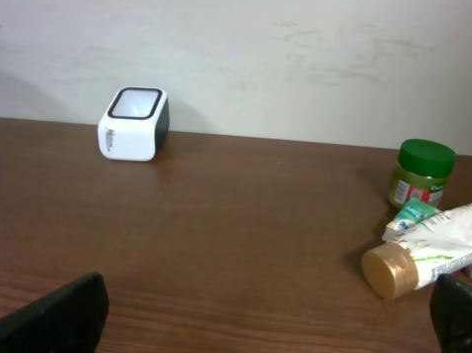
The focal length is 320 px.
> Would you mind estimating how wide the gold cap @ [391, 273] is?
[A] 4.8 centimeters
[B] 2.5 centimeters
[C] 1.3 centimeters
A
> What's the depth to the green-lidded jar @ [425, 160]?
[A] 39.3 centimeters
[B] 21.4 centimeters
A
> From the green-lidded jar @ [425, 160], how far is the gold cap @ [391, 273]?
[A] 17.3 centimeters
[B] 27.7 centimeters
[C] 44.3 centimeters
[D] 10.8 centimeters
A
